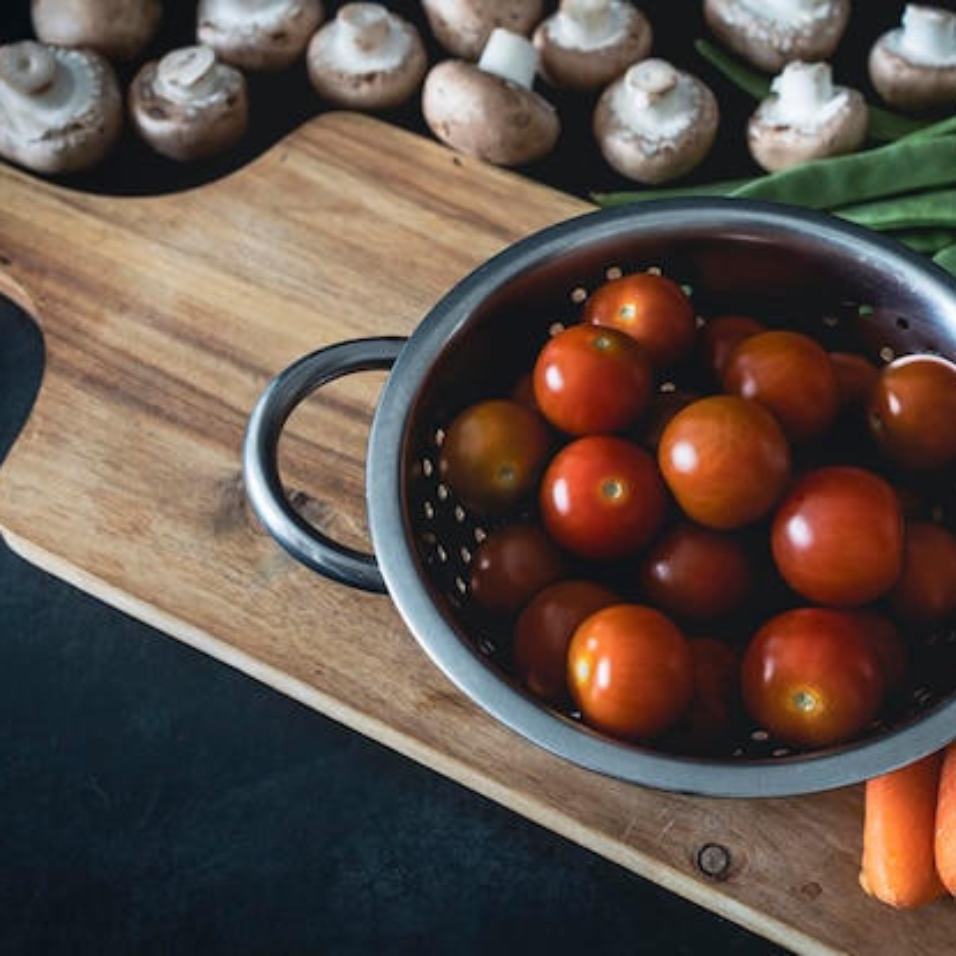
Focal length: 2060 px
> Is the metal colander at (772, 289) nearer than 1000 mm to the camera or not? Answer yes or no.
yes
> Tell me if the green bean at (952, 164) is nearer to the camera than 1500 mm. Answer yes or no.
yes
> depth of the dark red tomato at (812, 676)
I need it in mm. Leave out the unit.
506
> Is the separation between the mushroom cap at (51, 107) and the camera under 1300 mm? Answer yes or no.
yes
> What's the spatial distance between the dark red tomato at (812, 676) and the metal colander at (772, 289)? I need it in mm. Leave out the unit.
119
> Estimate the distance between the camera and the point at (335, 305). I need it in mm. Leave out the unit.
643
